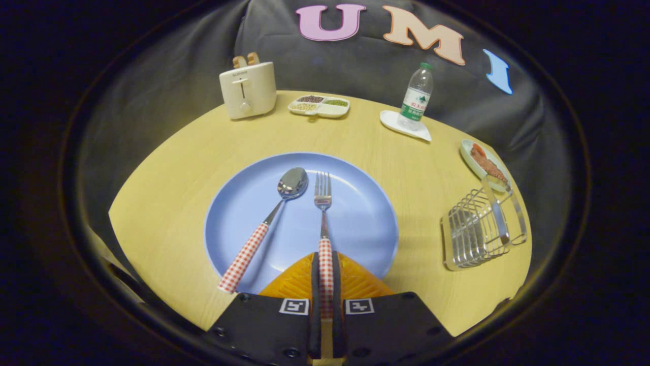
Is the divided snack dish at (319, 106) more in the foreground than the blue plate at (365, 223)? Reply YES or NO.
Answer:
NO.
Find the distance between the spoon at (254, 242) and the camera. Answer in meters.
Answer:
0.143 m.
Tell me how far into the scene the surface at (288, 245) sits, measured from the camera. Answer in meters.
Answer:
0.173 m.
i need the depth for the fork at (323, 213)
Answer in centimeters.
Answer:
19.5 cm.
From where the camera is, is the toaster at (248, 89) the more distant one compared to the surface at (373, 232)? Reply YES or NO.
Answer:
YES.
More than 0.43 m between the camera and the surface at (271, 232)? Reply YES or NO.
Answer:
NO.
